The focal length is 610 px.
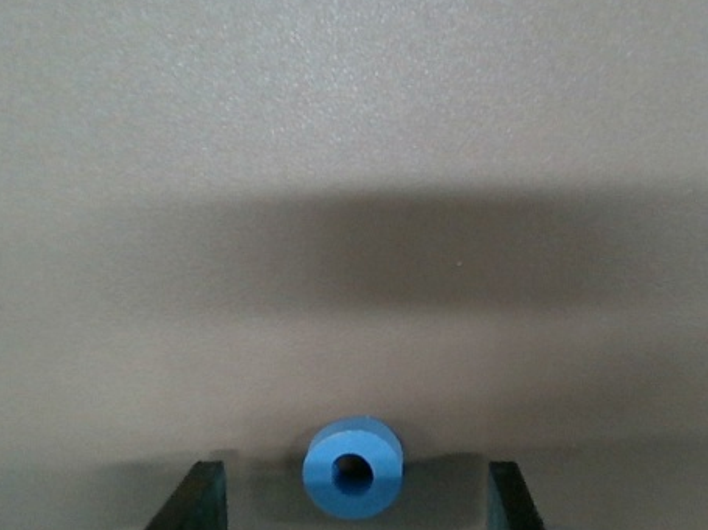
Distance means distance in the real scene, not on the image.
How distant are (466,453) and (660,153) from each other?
0.089m

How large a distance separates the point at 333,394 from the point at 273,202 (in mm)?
51

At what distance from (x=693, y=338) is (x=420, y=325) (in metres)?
0.068

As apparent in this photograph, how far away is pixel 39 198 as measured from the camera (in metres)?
0.151

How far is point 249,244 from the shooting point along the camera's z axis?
149mm

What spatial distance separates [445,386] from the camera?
153 millimetres

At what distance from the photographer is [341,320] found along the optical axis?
151mm

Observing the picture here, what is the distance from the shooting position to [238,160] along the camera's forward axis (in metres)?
0.145

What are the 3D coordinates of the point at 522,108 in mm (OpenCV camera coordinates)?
(39, -37, 138)

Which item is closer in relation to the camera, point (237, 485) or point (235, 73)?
point (235, 73)

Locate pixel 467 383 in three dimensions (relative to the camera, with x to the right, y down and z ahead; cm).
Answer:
(2.9, 3.0, 15.2)

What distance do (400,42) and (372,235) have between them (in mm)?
45

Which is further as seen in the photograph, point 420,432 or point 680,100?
point 420,432

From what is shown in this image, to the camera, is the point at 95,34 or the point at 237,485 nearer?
the point at 95,34

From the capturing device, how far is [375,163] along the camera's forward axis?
0.143 metres

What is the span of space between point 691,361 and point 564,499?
0.162 ft

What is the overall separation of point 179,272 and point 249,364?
1.13 inches

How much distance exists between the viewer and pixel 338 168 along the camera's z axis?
144 mm

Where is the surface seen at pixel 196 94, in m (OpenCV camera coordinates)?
(-0.037, -0.040, 0.143)

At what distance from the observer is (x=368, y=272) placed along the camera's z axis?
5.85 inches

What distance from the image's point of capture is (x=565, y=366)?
0.490ft
